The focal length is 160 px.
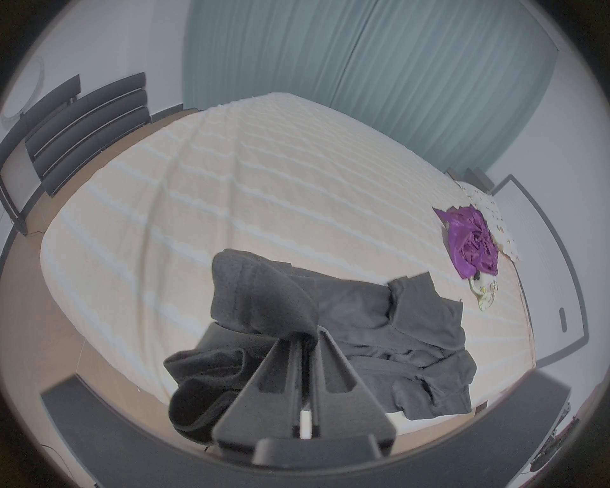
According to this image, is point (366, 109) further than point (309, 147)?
Yes

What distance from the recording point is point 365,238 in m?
0.297

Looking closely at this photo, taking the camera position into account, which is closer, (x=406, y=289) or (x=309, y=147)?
(x=406, y=289)

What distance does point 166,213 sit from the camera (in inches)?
8.00

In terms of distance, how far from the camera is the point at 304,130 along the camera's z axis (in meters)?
0.511

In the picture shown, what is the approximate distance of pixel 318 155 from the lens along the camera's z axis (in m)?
0.421

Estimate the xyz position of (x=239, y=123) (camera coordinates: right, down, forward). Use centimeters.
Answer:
(-20.0, -37.3, 41.9)

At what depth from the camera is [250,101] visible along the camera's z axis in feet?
1.936

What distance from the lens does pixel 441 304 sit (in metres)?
0.242

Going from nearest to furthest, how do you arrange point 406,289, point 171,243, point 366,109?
point 171,243 < point 406,289 < point 366,109

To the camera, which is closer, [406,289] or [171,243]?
[171,243]

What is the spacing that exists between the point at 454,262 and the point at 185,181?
2.150ft

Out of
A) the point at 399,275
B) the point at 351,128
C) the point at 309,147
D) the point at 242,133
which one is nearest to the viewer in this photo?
the point at 399,275

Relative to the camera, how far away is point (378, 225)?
331mm

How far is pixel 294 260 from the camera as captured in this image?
0.229 m

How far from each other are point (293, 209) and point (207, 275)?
17.0cm

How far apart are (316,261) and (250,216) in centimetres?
12.2

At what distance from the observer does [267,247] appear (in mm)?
227

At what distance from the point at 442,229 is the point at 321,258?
0.483 meters

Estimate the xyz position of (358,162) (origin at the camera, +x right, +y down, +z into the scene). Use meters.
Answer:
(0.174, -0.260, 0.481)

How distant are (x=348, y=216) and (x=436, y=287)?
250 mm

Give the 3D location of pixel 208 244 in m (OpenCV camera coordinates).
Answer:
(-0.126, 0.001, 0.201)

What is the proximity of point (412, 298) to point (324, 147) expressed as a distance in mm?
467
